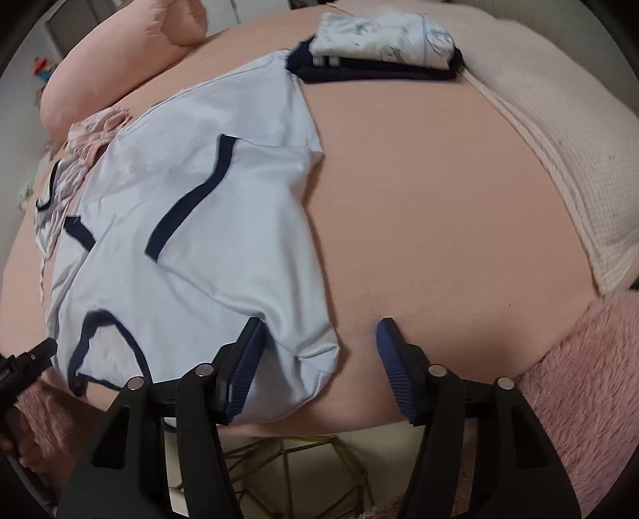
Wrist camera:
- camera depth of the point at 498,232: 5.1 inches
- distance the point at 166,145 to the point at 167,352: 9.5 inches
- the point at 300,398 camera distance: 4.0 inches
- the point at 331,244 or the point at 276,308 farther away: the point at 331,244
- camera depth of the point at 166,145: 9.0 inches
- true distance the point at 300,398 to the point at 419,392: 2.3 inches
